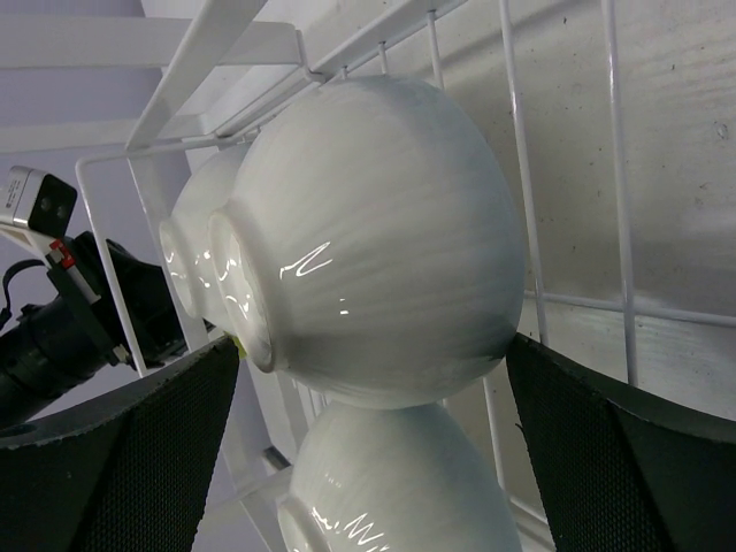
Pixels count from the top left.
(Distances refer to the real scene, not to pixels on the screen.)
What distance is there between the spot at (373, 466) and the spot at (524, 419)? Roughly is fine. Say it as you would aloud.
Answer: Sixty-two millimetres
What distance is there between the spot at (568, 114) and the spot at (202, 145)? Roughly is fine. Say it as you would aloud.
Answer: Two hundred thirty-one millimetres
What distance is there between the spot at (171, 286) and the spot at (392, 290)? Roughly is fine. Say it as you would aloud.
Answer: Two hundred thirteen millimetres
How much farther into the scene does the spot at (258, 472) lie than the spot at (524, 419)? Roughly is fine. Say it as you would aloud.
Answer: Six hundred six millimetres
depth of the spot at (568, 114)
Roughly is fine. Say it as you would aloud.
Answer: One hundred fifty-one millimetres
